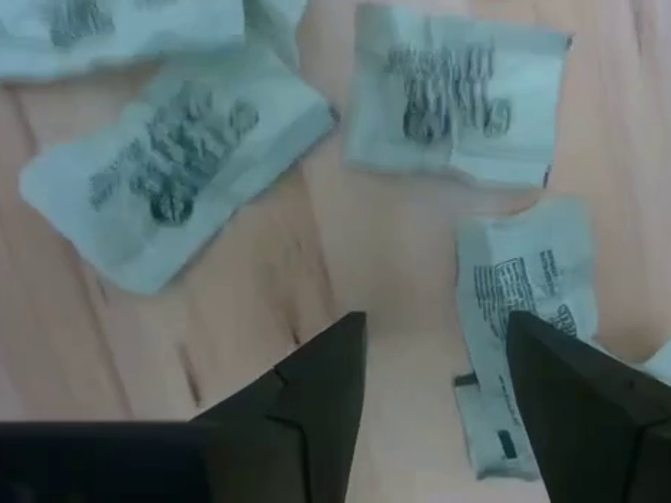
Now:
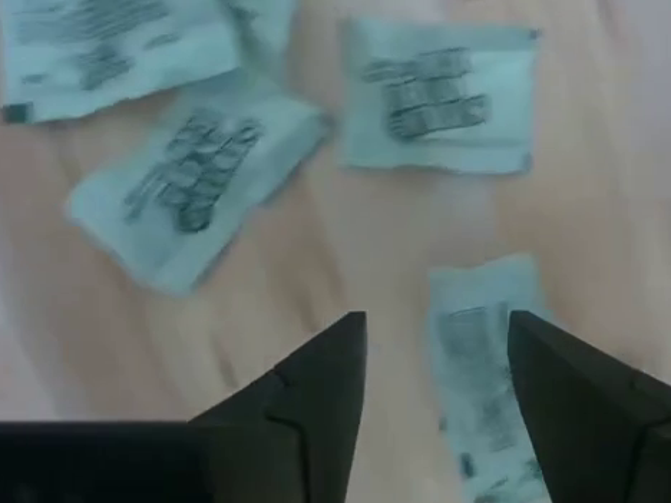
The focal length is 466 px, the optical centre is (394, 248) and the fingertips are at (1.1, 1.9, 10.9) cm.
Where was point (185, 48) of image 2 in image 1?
[184, 10]
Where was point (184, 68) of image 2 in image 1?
[179, 33]
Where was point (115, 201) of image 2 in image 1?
[79, 181]
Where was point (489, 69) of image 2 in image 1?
[518, 74]
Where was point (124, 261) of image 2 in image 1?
[81, 253]
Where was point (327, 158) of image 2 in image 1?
[331, 155]
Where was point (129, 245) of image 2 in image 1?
[90, 235]
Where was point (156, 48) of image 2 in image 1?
[148, 6]
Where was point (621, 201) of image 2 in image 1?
[639, 225]
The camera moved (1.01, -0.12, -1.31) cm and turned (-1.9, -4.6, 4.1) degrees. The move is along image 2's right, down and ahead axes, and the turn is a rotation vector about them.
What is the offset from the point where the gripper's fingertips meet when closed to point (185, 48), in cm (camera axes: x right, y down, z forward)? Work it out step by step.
Same point in image 1: (184, 10)
Lens distortion: small
Without the rotation = (184, 10) rotated by (1.9, 4.6, -4.1) degrees = (208, 13)
Shift in y = 13 - 48 = -35 px
Pixels from centre = 13 - 248 = -235 px
Depth = (focal length * move down - pixels from centre * move ahead) / shift = (466 * (-0.12) - (-235) * (-1.31)) / (-35) = (-55.92 - 307.85) / (-35) = -363.77 / (-35) = 10.4 cm
Right of the camera = (x - centre x) * depth / focal length = (185 - 394) * 10.4 / 466 = -4.7 cm
Down from the camera = (y - centre y) * depth / focal length = (48 - 248) * 10.4 / 466 = -4.5 cm
From the fingertips = (right, down, depth) - fingertips = (-4.7, -4.5, 10.4) - (1.1, 1.9, 10.9) = (-5.8, -6.4, -0.5) cm
Between the fingers? no
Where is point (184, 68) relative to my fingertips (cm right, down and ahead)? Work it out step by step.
Same point in image 1: (179, 33)
Lens distortion: small
Without the rotation = (179, 33) rotated by (1.9, 4.6, -4.1) degrees = (205, 36)
Shift in y = 36 - 68 = -32 px
Pixels from centre = 36 - 248 = -212 px
Depth = (focal length * move down - pixels from centre * move ahead) / shift = (466 * (-0.12) - (-212) * (-1.31)) / (-32) = (-55.92 - 277.72) / (-32) = -333.64 / (-32) = 10.4 cm
Right of the camera = (x - centre x) * depth / focal length = (184 - 394) * 10.4 / 466 = -4.7 cm
Down from the camera = (y - centre y) * depth / focal length = (68 - 248) * 10.4 / 466 = -4.0 cm
From the fingertips = (right, down, depth) - fingertips = (-4.7, -4.0, 10.4) - (1.1, 1.9, 10.9) = (-5.8, -5.9, -0.5) cm
Between the fingers? no
